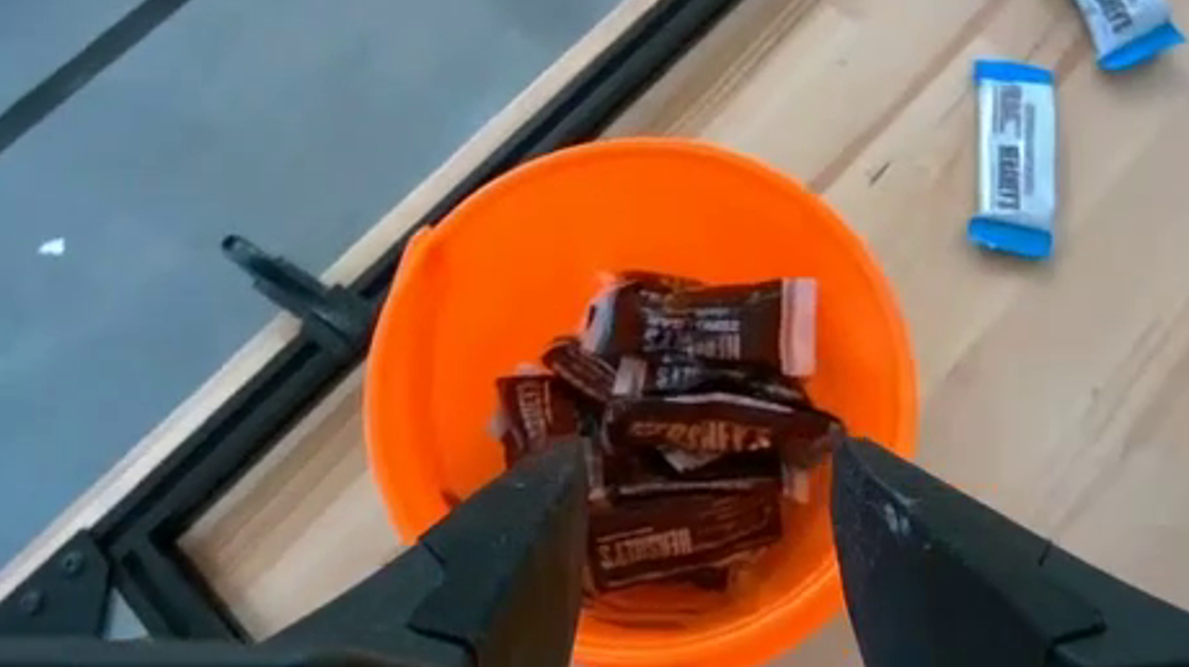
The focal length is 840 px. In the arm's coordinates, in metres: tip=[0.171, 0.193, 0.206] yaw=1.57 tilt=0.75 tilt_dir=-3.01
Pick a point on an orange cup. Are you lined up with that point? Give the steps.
Orange cup: pixel (639, 202)
Spot straight below the gripper: (745, 607)
Gap right in the image: about -0.026 m
Gap up in the image: about 0.117 m
Image right, in the arm's axes = (cos(yaw), sin(yaw)) = (cos(1.57), sin(1.57)) = (0.001, 1.000)
Image up, in the arm's axes = (-sin(yaw), cos(yaw)) = (-1.000, 0.001)
Move = gap right * image right + gap up * image up = -0.026 * (0.001, 1.000) + 0.117 * (-1.000, 0.001) = (-0.117, -0.026) m
New position = tip + move = (0.171, 0.193) + (-0.117, -0.026) = (0.054, 0.167) m
Distance to move = sqrt((-0.117)^2 + (-0.026)^2) = 0.120 m
Lined up (within 0.02 m)? 0.120 >= 0.02, so no
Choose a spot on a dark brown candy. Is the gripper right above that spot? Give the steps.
Dark brown candy: pixel (662, 539)
Spot straight below the gripper: (745, 607)
Gap right in the image: about -0.026 m
Gap up in the image: about 0.021 m
Image right, in the arm's axes = (cos(yaw), sin(yaw)) = (cos(1.57), sin(1.57)) = (0.001, 1.000)
Image up, in the arm's axes = (-sin(yaw), cos(yaw)) = (-1.000, 0.001)
Move = gap right * image right + gap up * image up = -0.026 * (0.001, 1.000) + 0.021 * (-1.000, 0.001) = (-0.021, -0.026) m
New position = tip + move = (0.171, 0.193) + (-0.021, -0.026) = (0.150, 0.167) m
Distance to move = sqrt((-0.021)^2 + (-0.026)^2) = 0.033 m
Lined up (within 0.02 m)? 0.033 >= 0.02, so no
